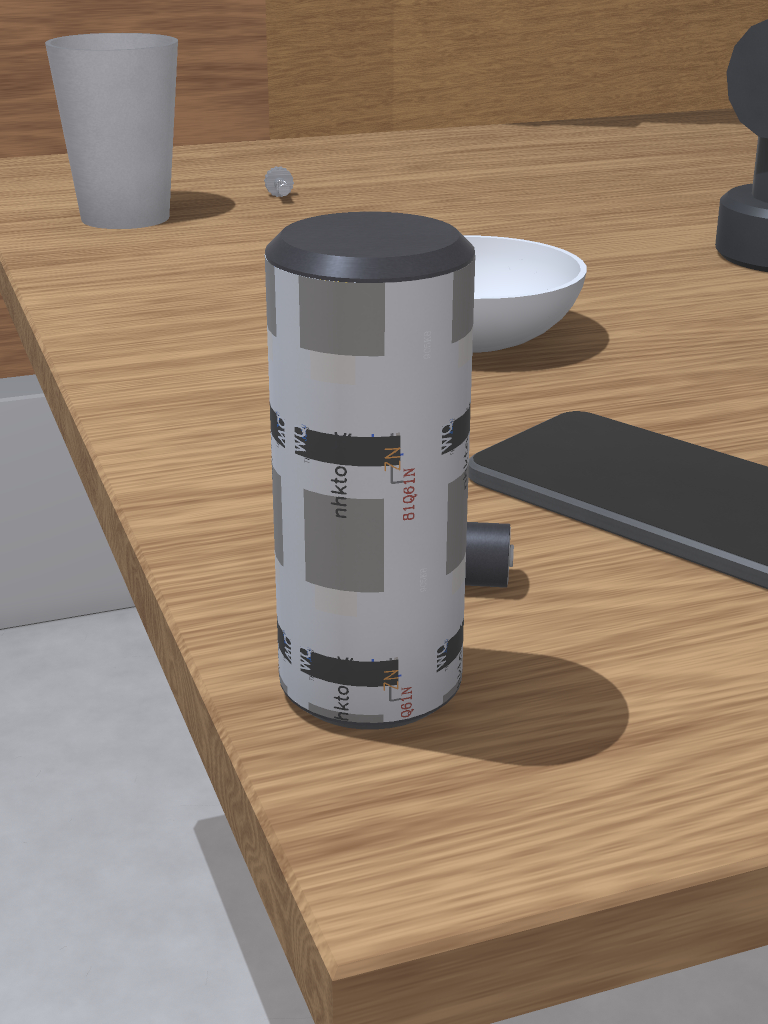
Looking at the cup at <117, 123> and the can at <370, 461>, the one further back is the cup.
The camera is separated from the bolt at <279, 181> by 37.3 inches.
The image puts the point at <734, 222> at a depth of 31.8 inches.
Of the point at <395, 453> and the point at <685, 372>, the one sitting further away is the point at <685, 372>.
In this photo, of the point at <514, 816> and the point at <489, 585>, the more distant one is the point at <489, 585>.
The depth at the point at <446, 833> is 14.0 inches.
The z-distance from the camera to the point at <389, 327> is 13.5 inches.
